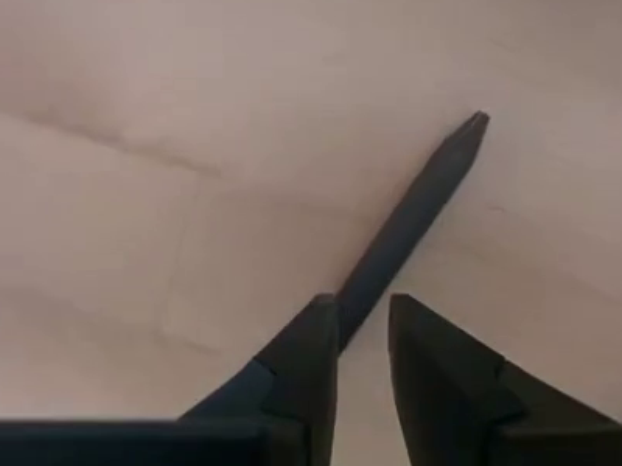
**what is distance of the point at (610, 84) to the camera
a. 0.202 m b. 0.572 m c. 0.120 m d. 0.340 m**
c. 0.120 m

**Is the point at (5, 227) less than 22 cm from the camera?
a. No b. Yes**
b. Yes

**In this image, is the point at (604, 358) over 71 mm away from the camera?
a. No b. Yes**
b. Yes

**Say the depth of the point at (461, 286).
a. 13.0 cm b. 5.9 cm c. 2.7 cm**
a. 13.0 cm

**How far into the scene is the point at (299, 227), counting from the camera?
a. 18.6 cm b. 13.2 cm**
b. 13.2 cm

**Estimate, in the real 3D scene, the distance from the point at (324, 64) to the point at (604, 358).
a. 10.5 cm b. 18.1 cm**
a. 10.5 cm

